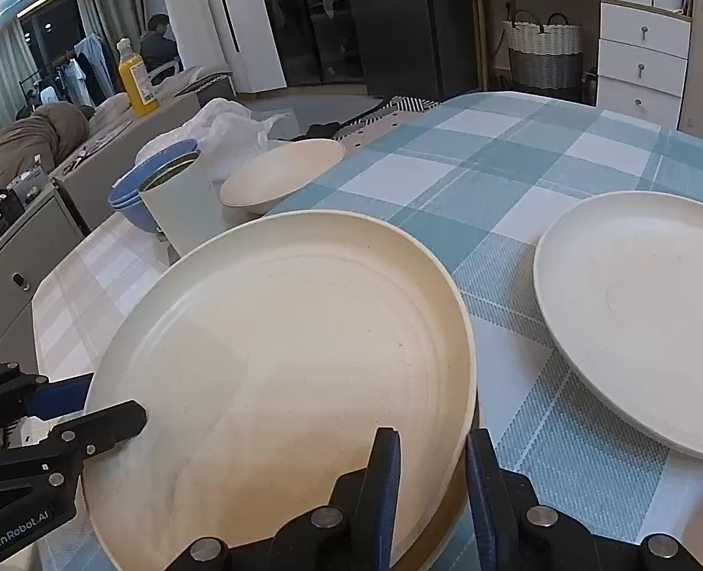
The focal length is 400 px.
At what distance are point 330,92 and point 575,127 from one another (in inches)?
99.76

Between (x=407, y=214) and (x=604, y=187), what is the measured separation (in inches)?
6.89

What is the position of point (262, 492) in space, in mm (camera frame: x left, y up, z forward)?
(41, -85, 150)

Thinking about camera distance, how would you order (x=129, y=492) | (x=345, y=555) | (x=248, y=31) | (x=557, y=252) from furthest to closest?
(x=248, y=31) → (x=557, y=252) → (x=129, y=492) → (x=345, y=555)

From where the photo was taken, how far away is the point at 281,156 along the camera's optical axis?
0.644 metres

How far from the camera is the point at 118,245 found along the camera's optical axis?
687 millimetres

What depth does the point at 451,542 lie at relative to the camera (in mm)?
133

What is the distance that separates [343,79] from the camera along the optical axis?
2477 mm

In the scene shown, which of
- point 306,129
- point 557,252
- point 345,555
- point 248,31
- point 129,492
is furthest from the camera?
point 248,31

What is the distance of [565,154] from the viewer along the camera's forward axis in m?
0.342

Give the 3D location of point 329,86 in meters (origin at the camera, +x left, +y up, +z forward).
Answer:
(0.208, 1.415, 2.590)

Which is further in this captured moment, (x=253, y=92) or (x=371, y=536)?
(x=253, y=92)

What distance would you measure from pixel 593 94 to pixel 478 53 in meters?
0.662

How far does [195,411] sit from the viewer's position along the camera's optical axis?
18.7 centimetres

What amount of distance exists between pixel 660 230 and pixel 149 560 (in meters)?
0.361

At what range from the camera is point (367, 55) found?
2.065m

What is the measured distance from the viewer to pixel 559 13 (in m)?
1.401

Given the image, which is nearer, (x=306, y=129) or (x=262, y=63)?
(x=306, y=129)

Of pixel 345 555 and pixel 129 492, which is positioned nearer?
pixel 345 555

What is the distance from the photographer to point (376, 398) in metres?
0.158

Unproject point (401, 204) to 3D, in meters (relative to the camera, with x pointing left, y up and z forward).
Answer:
(-0.039, 0.068, 0.327)

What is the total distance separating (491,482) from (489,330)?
13.9 cm

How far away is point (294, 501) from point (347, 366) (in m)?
0.063
